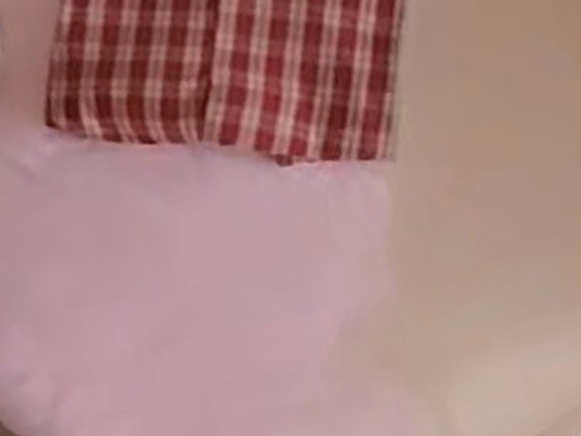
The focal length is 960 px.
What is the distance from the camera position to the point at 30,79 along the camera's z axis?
0.93 meters

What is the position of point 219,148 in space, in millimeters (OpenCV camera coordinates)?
(-66, -64, 895)

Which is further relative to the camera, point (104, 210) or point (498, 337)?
point (104, 210)

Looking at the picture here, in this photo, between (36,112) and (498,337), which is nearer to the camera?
(498,337)

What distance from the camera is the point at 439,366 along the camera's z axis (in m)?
0.65

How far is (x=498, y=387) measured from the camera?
0.59 metres

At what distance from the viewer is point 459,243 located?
1.954 ft

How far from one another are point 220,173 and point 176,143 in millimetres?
51

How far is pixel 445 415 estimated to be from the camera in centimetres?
64.0

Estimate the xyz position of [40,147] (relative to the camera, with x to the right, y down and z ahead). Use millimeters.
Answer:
(-236, -67, 906)

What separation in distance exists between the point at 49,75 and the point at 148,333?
0.27 metres

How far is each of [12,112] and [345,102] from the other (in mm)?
320

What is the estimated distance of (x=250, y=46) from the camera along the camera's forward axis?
2.927 feet

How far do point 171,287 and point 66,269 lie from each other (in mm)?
97

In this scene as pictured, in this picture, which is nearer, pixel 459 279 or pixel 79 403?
pixel 459 279

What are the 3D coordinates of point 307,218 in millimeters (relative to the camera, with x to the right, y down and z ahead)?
(15, 0, 887)

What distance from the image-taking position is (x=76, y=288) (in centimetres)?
87.6

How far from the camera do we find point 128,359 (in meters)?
0.87

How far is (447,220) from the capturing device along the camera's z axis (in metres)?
0.60

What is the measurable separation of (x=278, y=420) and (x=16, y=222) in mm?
301

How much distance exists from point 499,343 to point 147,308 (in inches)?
15.37
